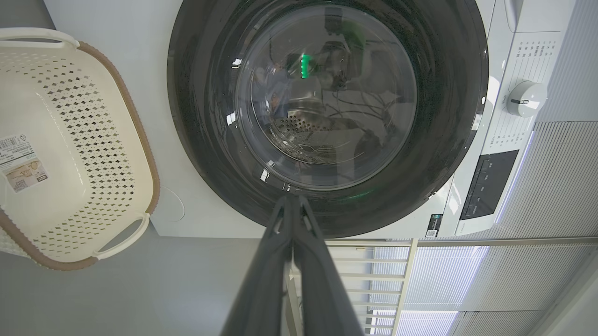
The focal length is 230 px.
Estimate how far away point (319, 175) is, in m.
0.406
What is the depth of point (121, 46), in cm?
33.2
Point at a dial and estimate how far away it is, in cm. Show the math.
Pixel: (525, 97)
Endpoints: (522, 116), (530, 81)
Span in the image = sqrt((530 - 522)^2 + (116 - 81)^2) = 36 px
Physical span ≈ 4.8 cm
Distance = focal length * physical span / span in the image = 230 * 4.8 / 36 = 30.7 cm
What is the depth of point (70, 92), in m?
0.341
